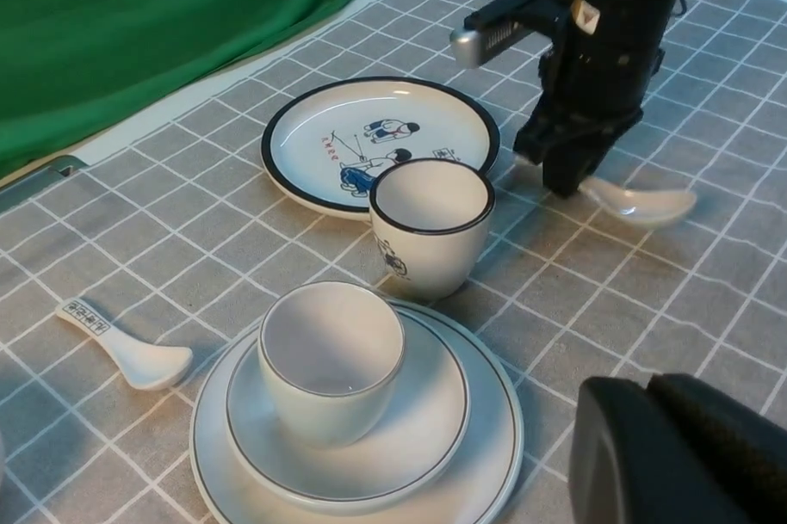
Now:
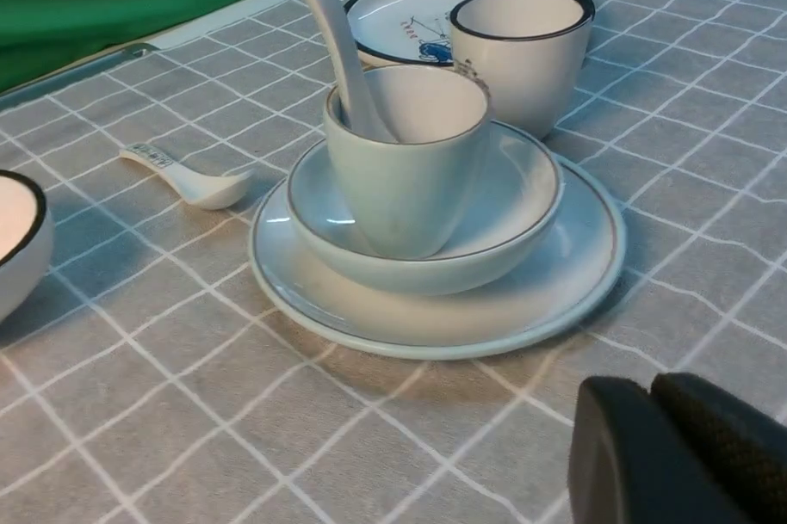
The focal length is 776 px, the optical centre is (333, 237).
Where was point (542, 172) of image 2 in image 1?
[451, 373]
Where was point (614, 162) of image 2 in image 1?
[515, 323]
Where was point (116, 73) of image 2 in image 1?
[44, 200]
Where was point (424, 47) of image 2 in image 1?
[344, 173]
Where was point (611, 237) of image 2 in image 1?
[512, 425]
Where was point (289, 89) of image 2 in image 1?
[218, 221]
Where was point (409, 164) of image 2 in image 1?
[336, 410]
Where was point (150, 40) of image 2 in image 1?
[75, 151]
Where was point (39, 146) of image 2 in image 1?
out of view
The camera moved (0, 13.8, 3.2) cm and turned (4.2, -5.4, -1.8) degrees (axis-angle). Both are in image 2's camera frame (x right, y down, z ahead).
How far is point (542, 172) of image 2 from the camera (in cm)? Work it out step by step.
Same point in image 1: (451, 373)
Lens distortion: small
Corrected for the turn = (451, 373) rotated by (-4.2, 5.4, 1.8) degrees = (524, 441)
Disparity in y = 441 - 172 = 269 px
Pixels from centre = 441 - 237 = 204 px
Depth = (focal length * move down - pixels from centre * move ahead) / disparity = (776 * 13.8 - 204 * 3.2) / 269 = (10708.8 - 652.8) / 269 = 10056 / 269 = 37.4 cm
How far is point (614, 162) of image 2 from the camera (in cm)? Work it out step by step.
Same point in image 1: (515, 323)
Lens distortion: small
Corrected for the turn = (515, 323) rotated by (-4.2, 5.4, 1.8) degrees = (593, 391)
Disparity in y = 391 - 162 = 229 px
Pixels from centre = 391 - 237 = 154 px
Depth = (focal length * move down - pixels from centre * move ahead) / disparity = (776 * 13.8 - 154 * 3.2) / 229 = (10708.8 - 492.8) / 229 = 10216 / 229 = 44.6 cm
